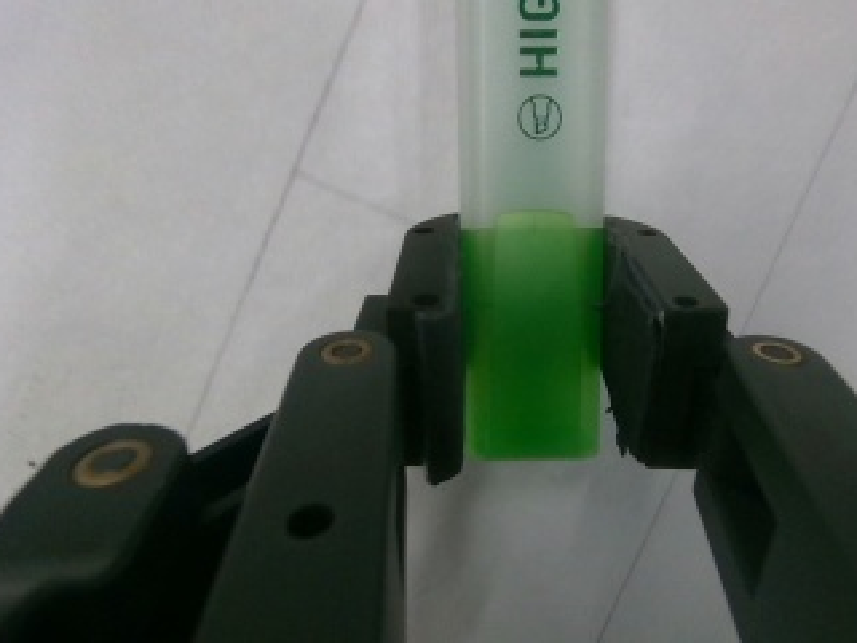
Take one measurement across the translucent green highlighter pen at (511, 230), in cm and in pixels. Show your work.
True size ≈ 2.2 cm
Opposite edges: (461, 230), (601, 230)
Apparent size = 601 − 461 = 140 px
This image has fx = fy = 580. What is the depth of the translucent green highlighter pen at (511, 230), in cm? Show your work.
Distance = focal length × true size ÷ apparent size = 580 × 2.2 ÷ 140 = 9.1 cm
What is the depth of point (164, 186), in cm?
11.1
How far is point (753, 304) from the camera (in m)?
0.111
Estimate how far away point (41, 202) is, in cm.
11.1
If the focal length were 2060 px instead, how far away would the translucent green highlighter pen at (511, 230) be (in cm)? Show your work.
Distance = focal length × true size ÷ apparent size = 2060 × 2.2 ÷ 140 = 32.4 cm
